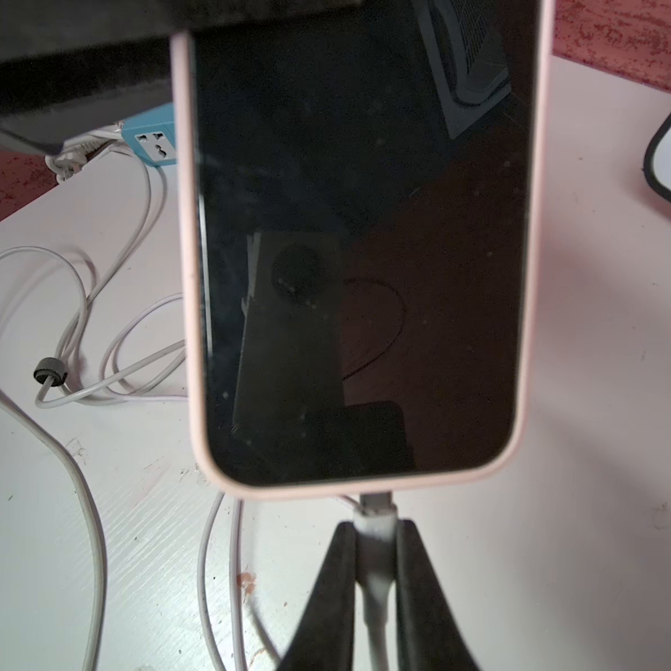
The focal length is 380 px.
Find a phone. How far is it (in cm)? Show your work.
Pixel: (361, 117)
Endpoints: (181, 255), (537, 238)
Size in the image = √((537 - 181)² + (255 - 238)²) = 356 px
True size ≈ 7.3 cm
Distance = focal length · true size / size in the image = 380 · 7.3 / 356 = 7.8 cm
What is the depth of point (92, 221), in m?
0.416
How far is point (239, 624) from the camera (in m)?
0.217
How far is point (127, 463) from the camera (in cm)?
27.6
